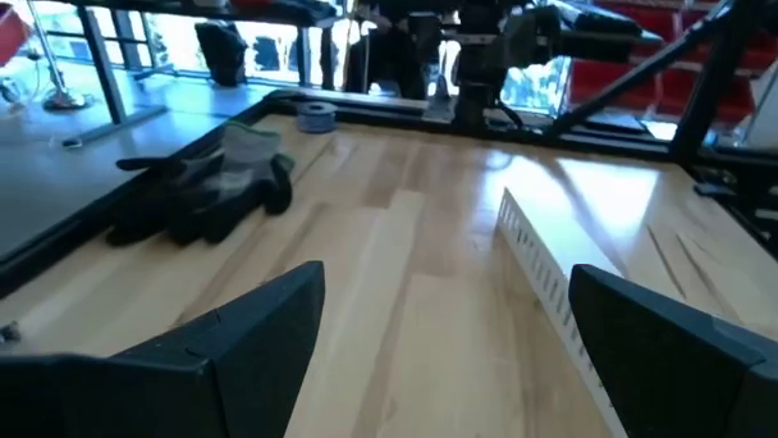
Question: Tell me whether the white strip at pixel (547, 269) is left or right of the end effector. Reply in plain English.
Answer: Right, no doubt.

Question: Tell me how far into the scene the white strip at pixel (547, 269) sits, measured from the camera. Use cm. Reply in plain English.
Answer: Close to 36.6 cm.

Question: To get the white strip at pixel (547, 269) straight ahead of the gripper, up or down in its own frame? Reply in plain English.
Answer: Go down.

